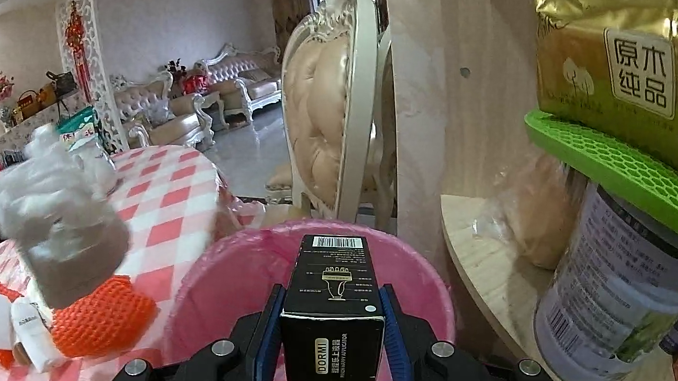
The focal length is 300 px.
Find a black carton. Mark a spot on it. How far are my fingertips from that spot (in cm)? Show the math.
Where the fingertips would meet: at (335, 301), depth ≈ 12.9 cm
Black carton: at (333, 316), depth ≈ 9.7 cm
Ahead = object depth - fingertip depth = 9.7 - 12.9 = -3.2 cm
Right of the fingertips ≈ -0.1 cm
Down from the fingertips ≈ -0.4 cm
Total distance = sqrt(ahead^2 + right^2 + down^2) = sqrt((-3.2)^2 + (-0.1)^2 + (-0.4)^2) = 3.2 cm
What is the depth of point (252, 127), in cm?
385.3
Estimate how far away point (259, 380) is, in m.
0.068
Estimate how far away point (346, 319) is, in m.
0.096
